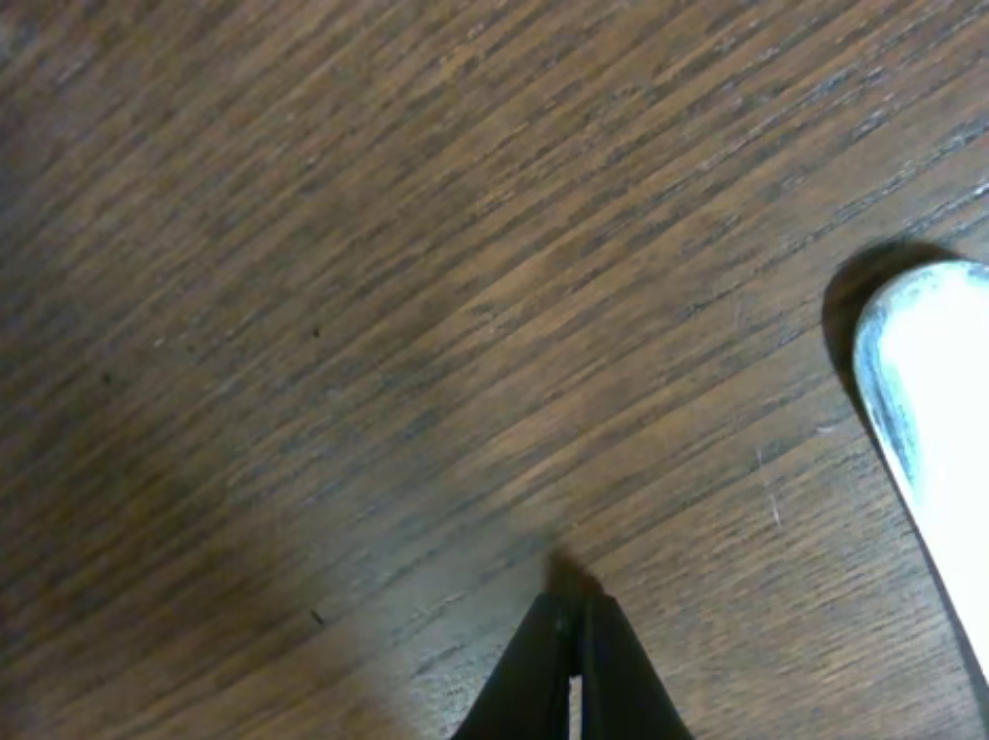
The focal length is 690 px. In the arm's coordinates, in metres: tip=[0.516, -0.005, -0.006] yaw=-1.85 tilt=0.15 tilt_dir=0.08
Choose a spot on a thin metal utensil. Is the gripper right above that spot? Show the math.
Thin metal utensil: at (937, 340)
Where the gripper would land: (570, 621)
Error right in the picture ≈ 0.042 m
Error up in the picture ≈ 0.042 m
Picture right, in the arm's axes = (cos(yaw), sin(yaw)) = (cos(-1.85), sin(-1.85)) = (-0.276, -0.961)
Picture up, in the arm's axes = (-sin(yaw), cos(yaw)) = (0.961, -0.276)
Move = error right × picture right + error up × picture up = 0.042 × (-0.276, -0.961) + 0.042 × (0.961, -0.276) = (0.029, -0.052) m
New position = tip + move = (0.516, -0.005) + (0.029, -0.052) = (0.545, -0.057) m
Length of the move = √(0.029² + (-0.052)²) = 0.060 m
Lined up (within 0.02 m)? 0.060 ≥ 0.02, so no
